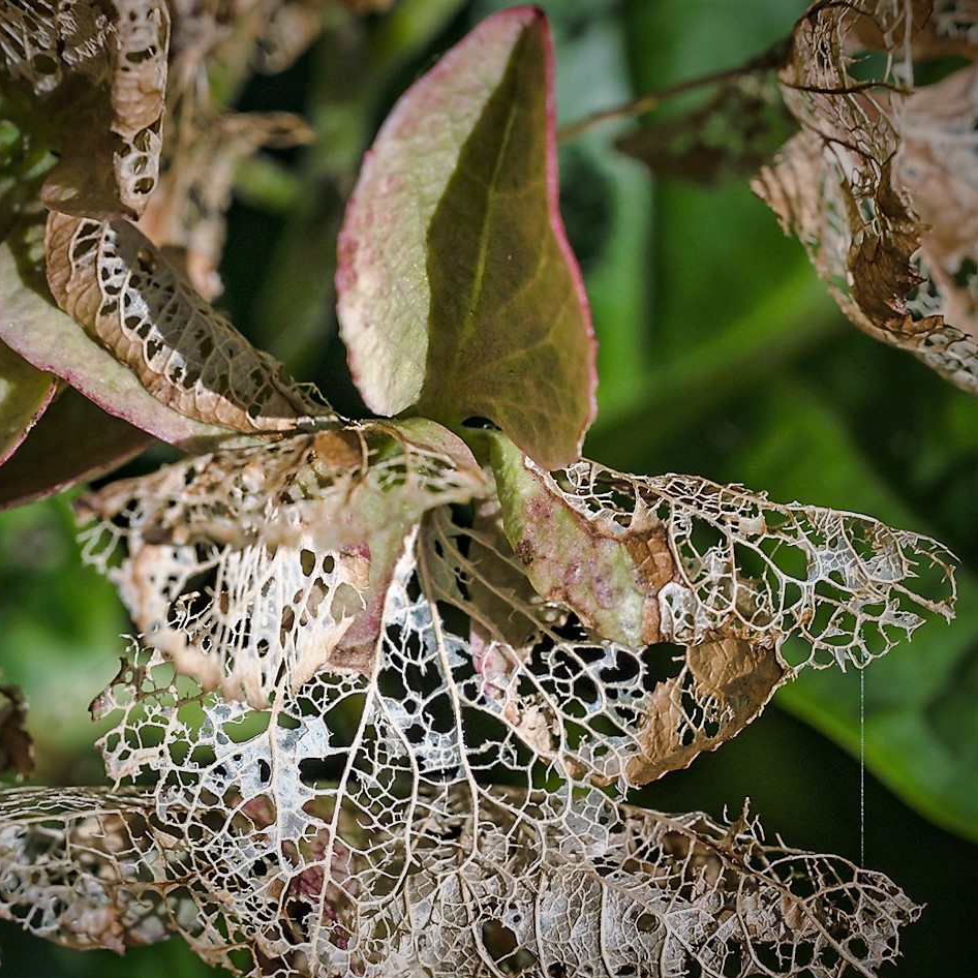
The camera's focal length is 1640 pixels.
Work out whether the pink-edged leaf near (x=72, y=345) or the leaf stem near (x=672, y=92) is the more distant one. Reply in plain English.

The farther one is the leaf stem.

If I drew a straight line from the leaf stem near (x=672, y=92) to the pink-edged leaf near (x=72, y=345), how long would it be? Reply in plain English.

2.4 inches

